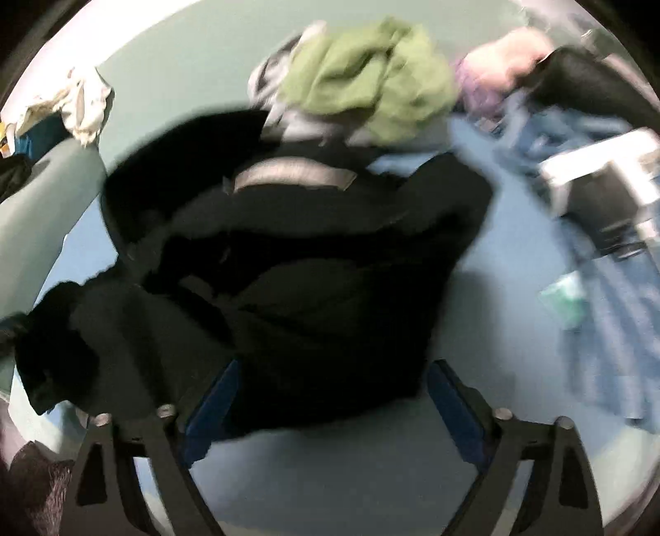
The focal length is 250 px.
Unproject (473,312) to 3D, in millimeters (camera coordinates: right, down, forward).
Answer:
(91, 19, 144)

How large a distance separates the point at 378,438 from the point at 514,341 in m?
0.10

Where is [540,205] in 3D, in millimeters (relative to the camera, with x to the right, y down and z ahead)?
(229, -85, 199)

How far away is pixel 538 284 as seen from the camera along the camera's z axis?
0.484ft

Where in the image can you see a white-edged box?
(597, 177)

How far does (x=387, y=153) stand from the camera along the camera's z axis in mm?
258

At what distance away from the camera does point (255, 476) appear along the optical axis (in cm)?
10.1

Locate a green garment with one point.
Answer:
[363,78]

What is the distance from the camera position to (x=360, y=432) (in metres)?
0.11

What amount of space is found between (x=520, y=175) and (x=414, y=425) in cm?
30.5

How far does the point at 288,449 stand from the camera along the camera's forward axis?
0.364ft

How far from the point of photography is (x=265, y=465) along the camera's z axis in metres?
0.10

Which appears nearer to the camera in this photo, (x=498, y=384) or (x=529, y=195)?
(x=498, y=384)

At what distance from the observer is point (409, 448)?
0.341 ft

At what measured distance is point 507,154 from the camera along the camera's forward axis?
0.23m

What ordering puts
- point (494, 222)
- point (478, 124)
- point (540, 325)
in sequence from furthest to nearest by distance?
point (478, 124) > point (494, 222) > point (540, 325)

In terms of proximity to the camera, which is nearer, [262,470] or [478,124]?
[262,470]

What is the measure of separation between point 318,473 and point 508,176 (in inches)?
13.31

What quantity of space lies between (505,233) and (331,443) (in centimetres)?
20.7
